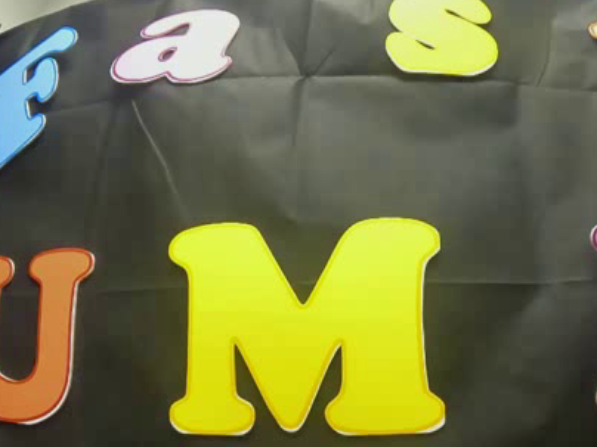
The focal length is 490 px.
Operator: Roughly how far is the spot at (470, 253) from the spot at (534, 319) in the actual scene? Tell me briefly.
Robot: I get 5.0 inches.
Operator: At what distance from the camera does the spot at (438, 143) appear? Tell me briefly.
Robot: Estimated at 26.0 inches.
Operator: I want to know how far the spot at (519, 316) is from the camera. Tell me briefly.
Robot: It's about 21.0 inches away.
Operator: I want to know how far the spot at (138, 98) is from the camera. Tell me briefly.
Robot: Looks like 30.0 inches.
Operator: What is the distance between the camera and the spot at (470, 253)? Tell me briefly.
Robot: 22.6 inches, roughly.
Operator: Could you estimate how far the spot at (534, 319) is from the camera? Tell me briefly.
Robot: Around 20.8 inches.
